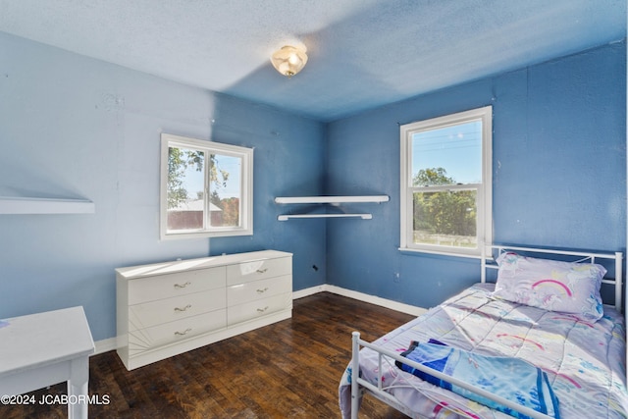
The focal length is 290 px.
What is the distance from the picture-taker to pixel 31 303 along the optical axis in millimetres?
2250

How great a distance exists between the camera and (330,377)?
2.19 metres

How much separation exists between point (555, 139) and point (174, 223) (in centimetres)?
366

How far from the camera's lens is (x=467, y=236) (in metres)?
3.09

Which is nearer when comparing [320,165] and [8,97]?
[8,97]

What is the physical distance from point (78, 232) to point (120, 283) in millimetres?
546

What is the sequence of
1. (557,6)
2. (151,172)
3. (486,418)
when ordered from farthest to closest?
1. (151,172)
2. (557,6)
3. (486,418)

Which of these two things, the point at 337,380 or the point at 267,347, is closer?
the point at 337,380

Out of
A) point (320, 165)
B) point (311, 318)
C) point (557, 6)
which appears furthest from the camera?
point (320, 165)

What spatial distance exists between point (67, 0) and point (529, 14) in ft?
9.75

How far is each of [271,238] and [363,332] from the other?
5.31ft

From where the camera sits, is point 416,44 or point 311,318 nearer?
point 416,44

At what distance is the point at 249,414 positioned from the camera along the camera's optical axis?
1.80m

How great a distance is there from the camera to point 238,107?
137 inches

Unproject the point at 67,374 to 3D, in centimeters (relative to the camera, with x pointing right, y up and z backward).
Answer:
(-92, -61, -108)

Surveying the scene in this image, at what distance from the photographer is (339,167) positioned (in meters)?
4.30

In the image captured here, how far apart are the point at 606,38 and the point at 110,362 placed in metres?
4.69

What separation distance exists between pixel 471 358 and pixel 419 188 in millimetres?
2322

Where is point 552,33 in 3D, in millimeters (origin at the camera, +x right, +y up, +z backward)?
(1777, 1306, -2172)

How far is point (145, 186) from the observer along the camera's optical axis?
9.17ft

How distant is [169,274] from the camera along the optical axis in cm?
248

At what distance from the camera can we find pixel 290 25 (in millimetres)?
2045

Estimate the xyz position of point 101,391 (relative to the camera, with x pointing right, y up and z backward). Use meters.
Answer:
(-1.47, -1.26, -2.02)
